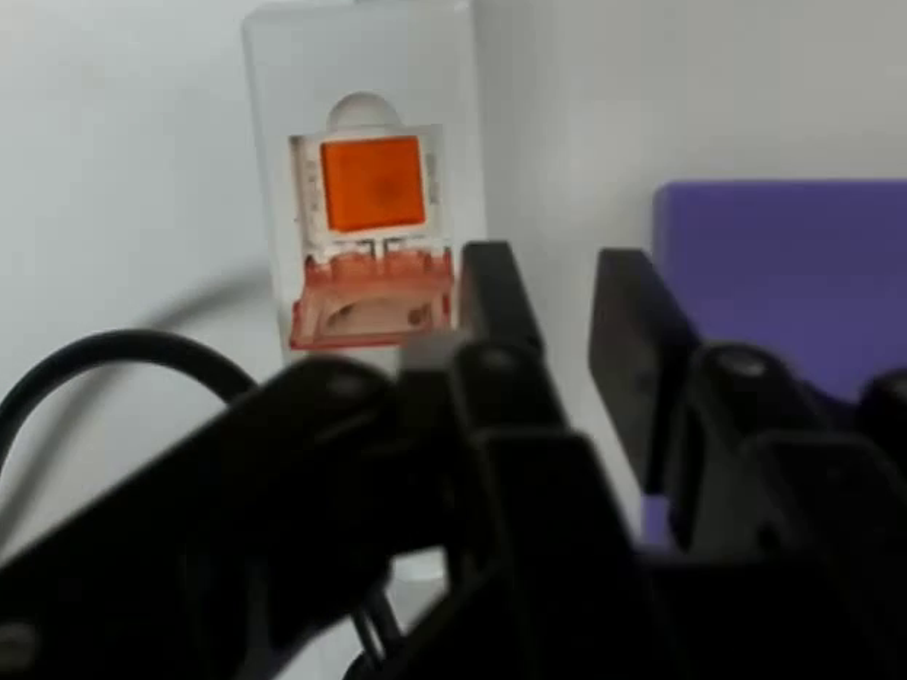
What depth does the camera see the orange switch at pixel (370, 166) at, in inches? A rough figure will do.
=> 9
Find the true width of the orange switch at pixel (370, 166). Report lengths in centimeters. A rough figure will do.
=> 2
